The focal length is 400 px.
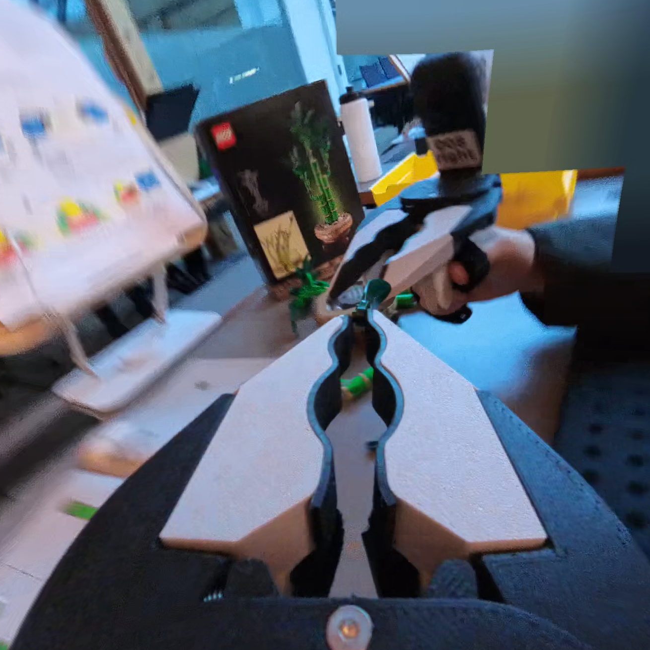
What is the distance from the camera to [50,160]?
0.529 metres

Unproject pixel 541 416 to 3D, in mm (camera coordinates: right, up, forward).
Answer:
(173, -73, 300)

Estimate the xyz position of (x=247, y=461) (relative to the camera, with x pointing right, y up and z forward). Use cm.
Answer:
(-1.5, -2.7, 7.8)

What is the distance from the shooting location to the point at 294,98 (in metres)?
0.578

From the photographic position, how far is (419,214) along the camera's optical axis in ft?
0.990

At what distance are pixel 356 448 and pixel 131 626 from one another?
30.0cm

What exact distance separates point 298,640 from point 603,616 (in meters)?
0.041

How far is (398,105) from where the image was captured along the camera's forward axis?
15.187 feet

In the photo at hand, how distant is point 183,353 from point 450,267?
462 mm

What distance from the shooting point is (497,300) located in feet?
1.517

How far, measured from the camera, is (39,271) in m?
0.488

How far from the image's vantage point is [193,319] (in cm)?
70.0

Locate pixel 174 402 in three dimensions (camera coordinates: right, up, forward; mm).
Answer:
(-180, -95, 499)

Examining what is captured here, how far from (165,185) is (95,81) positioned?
146 millimetres

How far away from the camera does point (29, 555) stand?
366 millimetres

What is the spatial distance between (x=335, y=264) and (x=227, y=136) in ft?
0.775

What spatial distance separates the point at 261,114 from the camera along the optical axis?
568 millimetres
